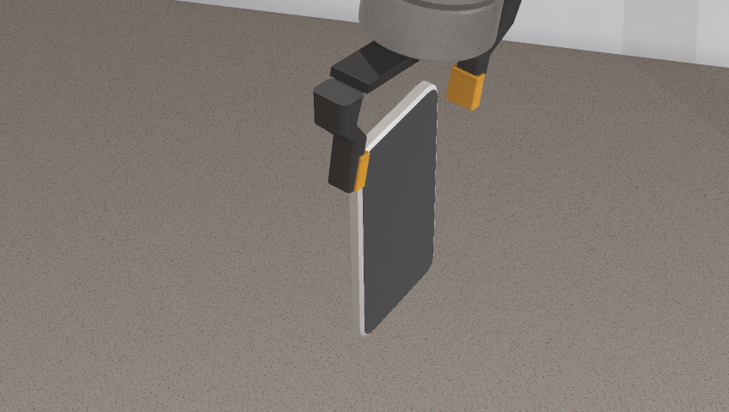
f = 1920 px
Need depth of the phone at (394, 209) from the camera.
About 0.98 m.
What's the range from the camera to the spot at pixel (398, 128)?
About 0.94 m.
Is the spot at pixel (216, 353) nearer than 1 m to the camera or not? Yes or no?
No.
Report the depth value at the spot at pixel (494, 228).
About 3.00 m.
